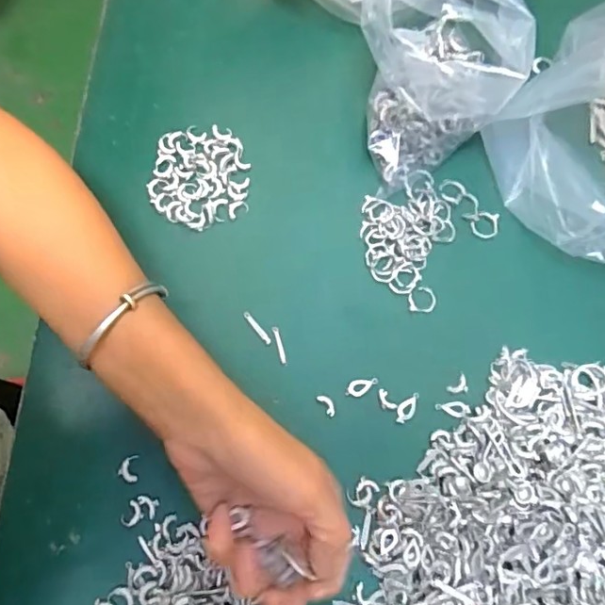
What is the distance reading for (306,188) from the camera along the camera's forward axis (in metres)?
0.38

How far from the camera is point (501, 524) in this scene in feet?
1.08

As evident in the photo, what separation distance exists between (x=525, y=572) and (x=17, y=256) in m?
0.32

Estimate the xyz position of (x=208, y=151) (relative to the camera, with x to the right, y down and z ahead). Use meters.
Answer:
(-0.066, -0.104, 0.381)

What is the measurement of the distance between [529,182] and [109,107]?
291mm

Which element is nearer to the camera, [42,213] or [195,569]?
[42,213]

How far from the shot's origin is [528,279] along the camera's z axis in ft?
1.27

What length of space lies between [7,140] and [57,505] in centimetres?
20.8

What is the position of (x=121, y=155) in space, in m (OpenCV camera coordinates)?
(-0.125, -0.100, 0.372)

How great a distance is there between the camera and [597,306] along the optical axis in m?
0.39

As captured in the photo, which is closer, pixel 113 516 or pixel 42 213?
pixel 42 213

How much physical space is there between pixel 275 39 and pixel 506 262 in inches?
8.89

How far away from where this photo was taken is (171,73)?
15.42 inches

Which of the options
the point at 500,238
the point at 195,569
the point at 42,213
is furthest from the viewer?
the point at 500,238

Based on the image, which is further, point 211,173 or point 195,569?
point 211,173

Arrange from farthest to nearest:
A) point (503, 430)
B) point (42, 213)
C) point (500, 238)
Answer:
point (500, 238)
point (503, 430)
point (42, 213)

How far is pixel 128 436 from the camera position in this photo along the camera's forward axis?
327 mm

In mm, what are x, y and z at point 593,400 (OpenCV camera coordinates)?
(174, 60, 364)

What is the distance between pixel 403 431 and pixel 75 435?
0.20m

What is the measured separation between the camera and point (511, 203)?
39.8cm

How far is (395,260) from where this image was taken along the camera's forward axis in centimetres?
37.4

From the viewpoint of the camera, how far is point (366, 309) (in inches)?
14.52

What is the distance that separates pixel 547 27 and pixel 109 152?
0.33 meters
